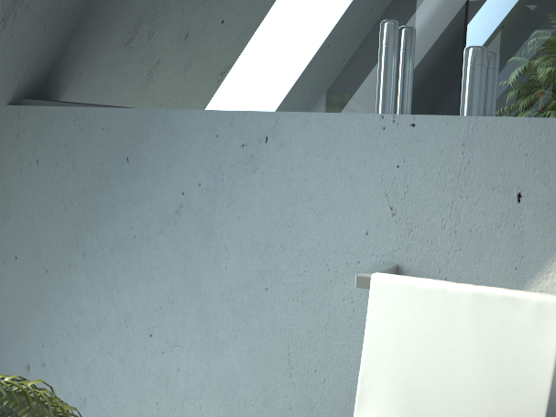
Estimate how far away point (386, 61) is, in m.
1.978
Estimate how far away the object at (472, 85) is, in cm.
189.9
